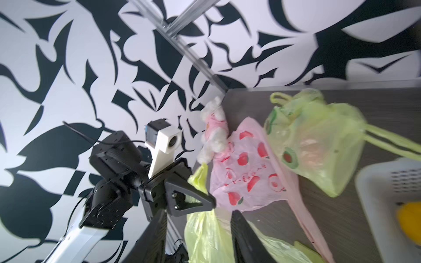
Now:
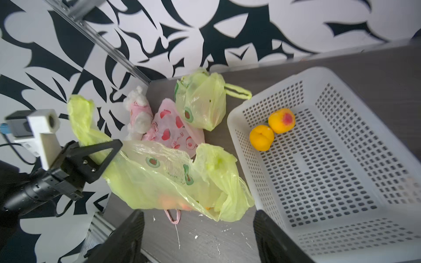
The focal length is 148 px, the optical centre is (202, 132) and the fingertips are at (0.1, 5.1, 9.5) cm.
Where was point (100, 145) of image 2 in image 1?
[196, 193]
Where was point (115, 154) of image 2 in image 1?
[202, 210]
